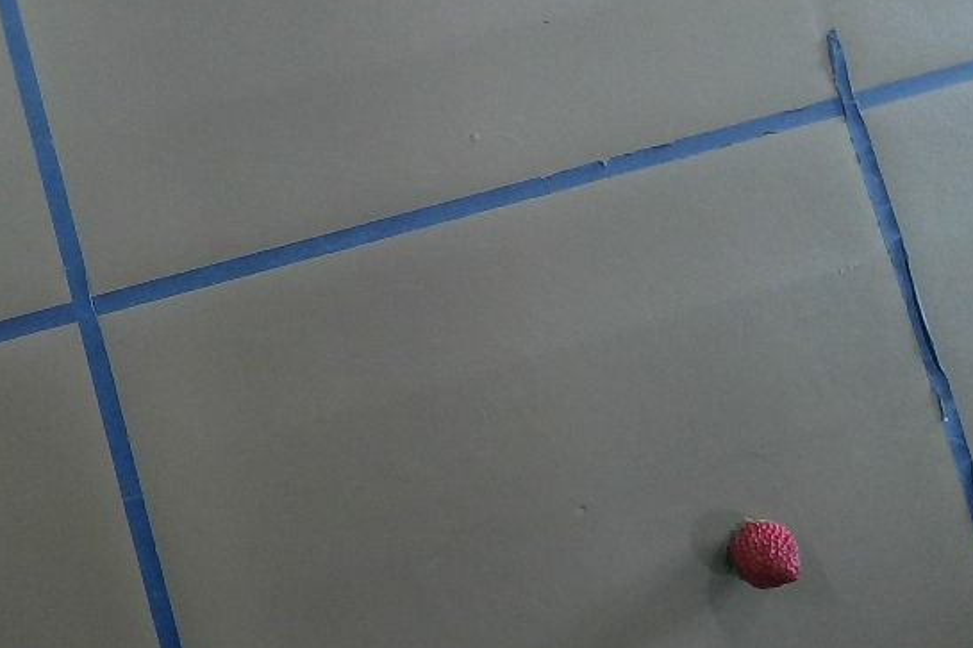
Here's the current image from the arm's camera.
A grasp on the strawberry @ (x=763, y=545) requires a jaw opening of about 3.0 cm.
